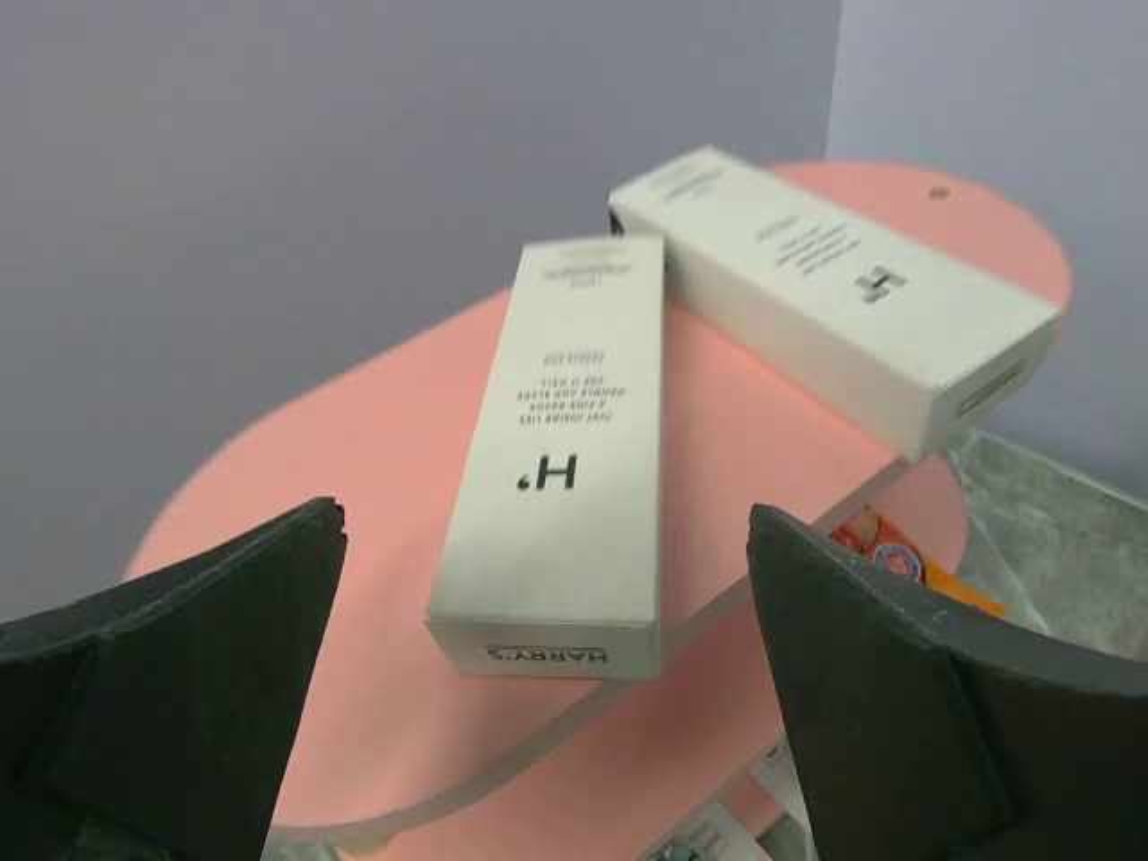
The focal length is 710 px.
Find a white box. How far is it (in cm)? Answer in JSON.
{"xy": [547, 583], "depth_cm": 17.4}
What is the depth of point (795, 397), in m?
0.247
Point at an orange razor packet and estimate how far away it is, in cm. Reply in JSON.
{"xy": [867, 533], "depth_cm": 36.5}
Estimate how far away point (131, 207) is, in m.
0.314
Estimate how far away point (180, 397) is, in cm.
37.0
